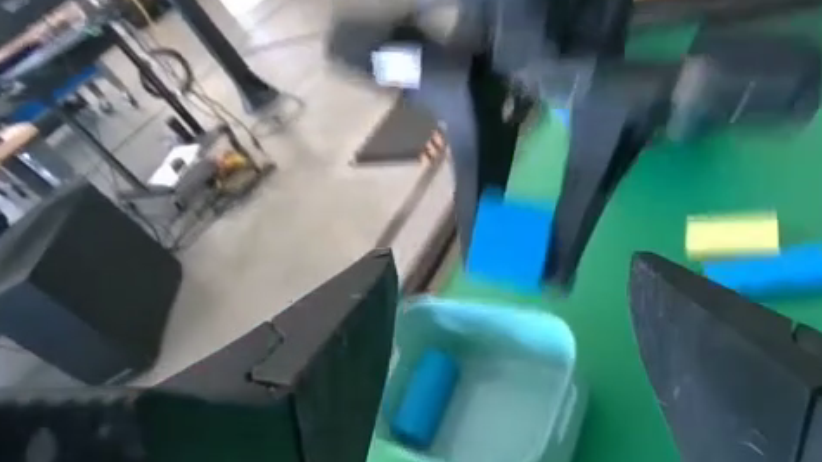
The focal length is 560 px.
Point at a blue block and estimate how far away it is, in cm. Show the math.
Pixel: (507, 239)
Endpoints: (501, 284), (518, 200)
Span in pixels = sqrt((518 - 501)^2 + (284 - 200)^2) = 86 px
True span ≈ 3.2 cm
Distance from the camera = focal length * true span / span in pixels = 560 * 3.2 / 86 = 20.8 cm
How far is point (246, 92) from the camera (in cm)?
356.0
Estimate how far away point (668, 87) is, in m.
0.180
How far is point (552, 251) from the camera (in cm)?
20.8
